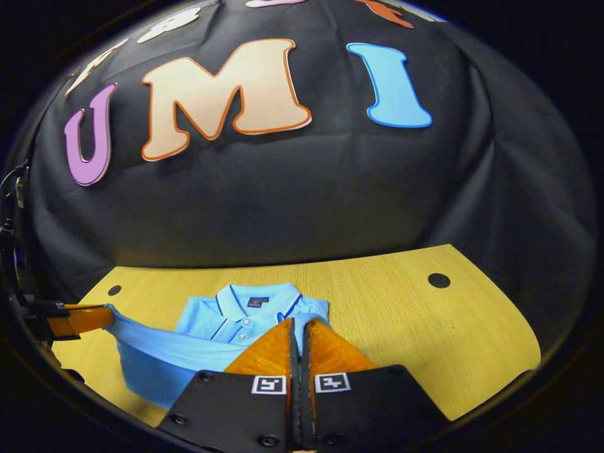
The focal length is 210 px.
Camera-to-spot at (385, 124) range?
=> approx. 0.345m
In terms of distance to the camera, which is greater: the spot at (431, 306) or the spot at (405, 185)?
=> the spot at (405, 185)
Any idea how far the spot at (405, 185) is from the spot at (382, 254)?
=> approx. 0.209m
